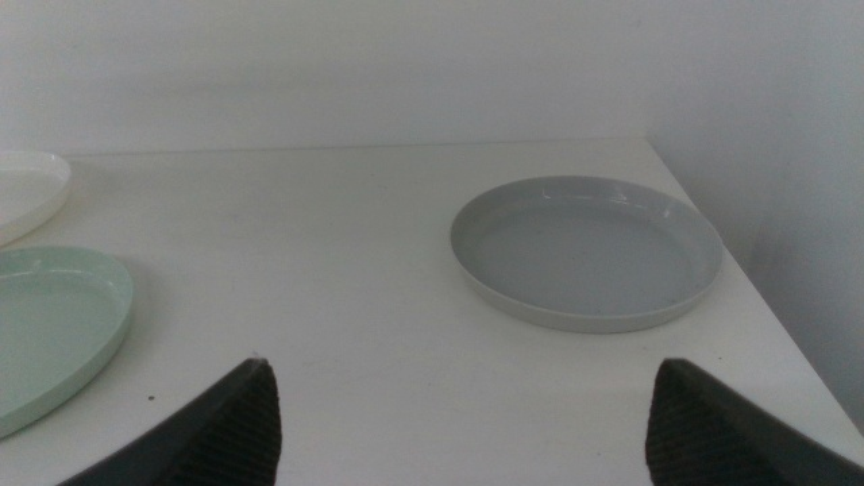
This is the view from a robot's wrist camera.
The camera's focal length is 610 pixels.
The light grey bowl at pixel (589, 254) sits on which side of the fingers, left or right?
A: left
B: right
-> B: right
how far forward along the gripper's axis is the light grey bowl relative to the finger tips
A: 15.5 centimeters
B: 4.0 centimeters
C: 7.8 centimeters
D: 30.7 centimeters
-> D: 30.7 centimeters
